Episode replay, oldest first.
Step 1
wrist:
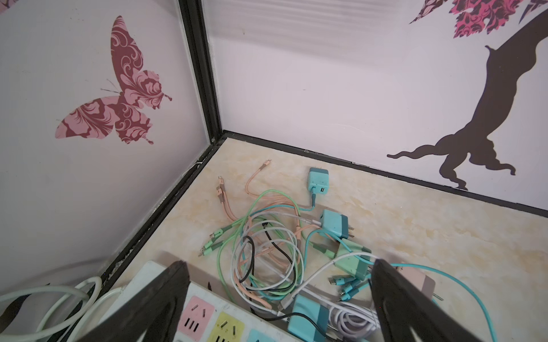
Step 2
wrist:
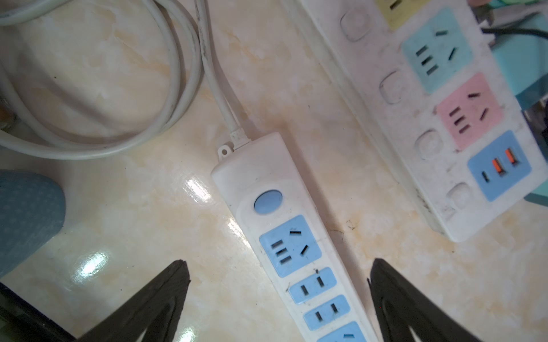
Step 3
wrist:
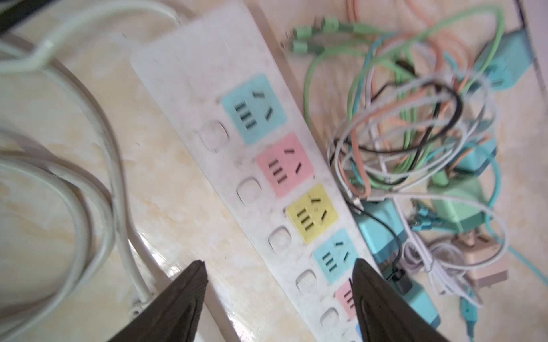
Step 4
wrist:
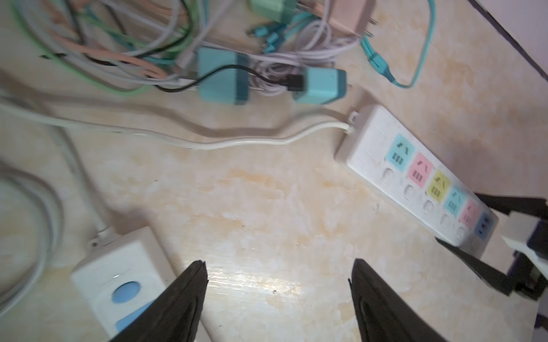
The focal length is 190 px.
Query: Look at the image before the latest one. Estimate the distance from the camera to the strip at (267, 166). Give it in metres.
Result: 0.138
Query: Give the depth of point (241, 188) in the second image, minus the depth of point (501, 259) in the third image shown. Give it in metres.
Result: -0.095
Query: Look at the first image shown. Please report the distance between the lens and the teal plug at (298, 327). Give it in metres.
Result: 0.234
